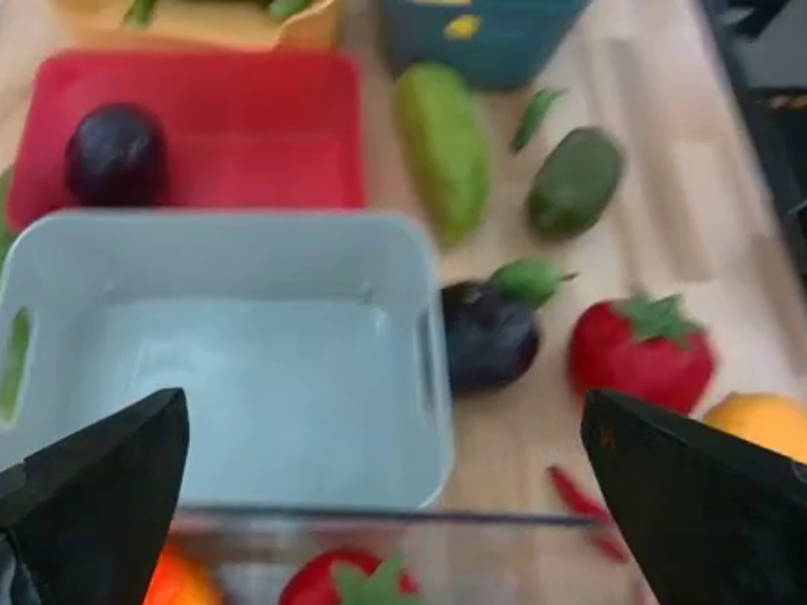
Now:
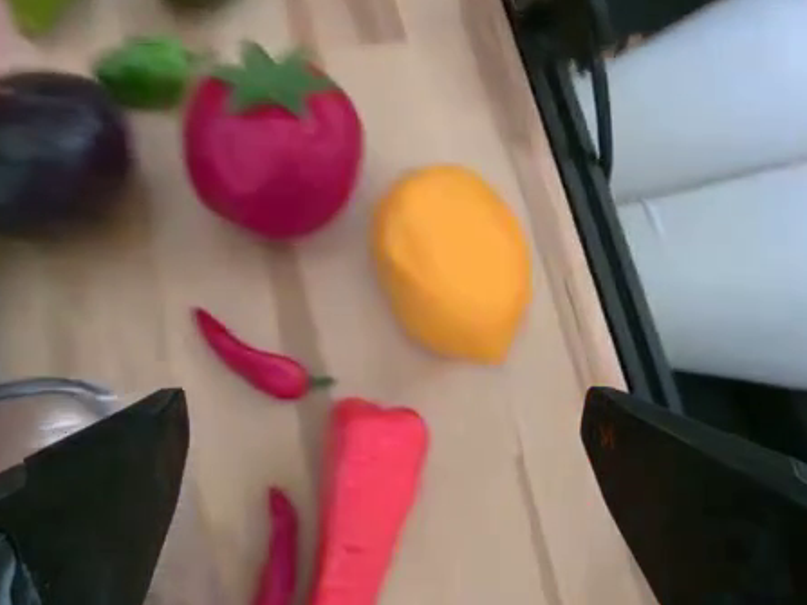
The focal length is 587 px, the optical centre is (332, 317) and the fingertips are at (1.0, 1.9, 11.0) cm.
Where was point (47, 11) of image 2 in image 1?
[460, 234]
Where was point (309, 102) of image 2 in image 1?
[687, 339]
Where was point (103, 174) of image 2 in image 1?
[524, 361]
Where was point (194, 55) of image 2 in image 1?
[558, 275]
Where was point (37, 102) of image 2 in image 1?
[496, 309]
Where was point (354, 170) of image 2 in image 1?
[705, 388]
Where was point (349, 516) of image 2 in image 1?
out of view
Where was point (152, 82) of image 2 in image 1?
[534, 294]
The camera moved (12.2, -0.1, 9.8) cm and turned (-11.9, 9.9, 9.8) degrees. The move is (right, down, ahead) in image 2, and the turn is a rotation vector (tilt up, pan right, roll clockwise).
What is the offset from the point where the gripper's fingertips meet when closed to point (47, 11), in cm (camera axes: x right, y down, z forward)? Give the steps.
In image 1: (460, 234)
Lens distortion: small
Corrected for the turn = (460, 234) rotated by (11.9, -9.9, -9.8) degrees = (334, 94)
Parallax in x = 334 - 47 = 287 px
Pixels from centre = 334 - 332 = 2 px
Depth = (focal length * move right - pixels from centre * move ahead) / parallax = (587 * 12.2 - 2 * 9.8) / 287 = (7161.4 - 19.6) / 287 = 7141.8 / 287 = 24.9 cm
Right of the camera ≈ -12.2 cm
Down from the camera ≈ -13.1 cm
Offset = (right, down, depth) - fingertips = (-12.2, -13.1, 24.9) - (1.0, 1.9, 11.0) = (-13.2, -15.0, 13.9) cm
Is that point where the fingertips would close? no
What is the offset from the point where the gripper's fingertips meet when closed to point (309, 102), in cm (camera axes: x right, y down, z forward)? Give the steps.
In image 1: (687, 339)
Lens distortion: small
Corrected for the turn = (687, 339) rotated by (11.9, -9.9, -9.8) degrees = (556, 170)
Parallax in x = 556 - 309 = 247 px
Pixels from centre = 556 - 332 = 224 px
Depth = (focal length * move right - pixels from centre * move ahead) / parallax = (587 * 12.2 - 224 * 9.8) / 247 = (7161.4 - 2195.2) / 247 = 4966.2 / 247 = 20.1 cm
Right of the camera = (x - centre x) * depth / focal length = (309 - 332) * 20.1 / 587 = -0.8 cm
Down from the camera = (y - centre y) * depth / focal length = (102 - 317) * 20.1 / 587 = -7.4 cm
Offset = (right, down, depth) - fingertips = (-0.8, -7.4, 20.1) - (1.0, 1.9, 11.0) = (-1.8, -9.3, 9.1) cm
Is that point where the fingertips would close? no
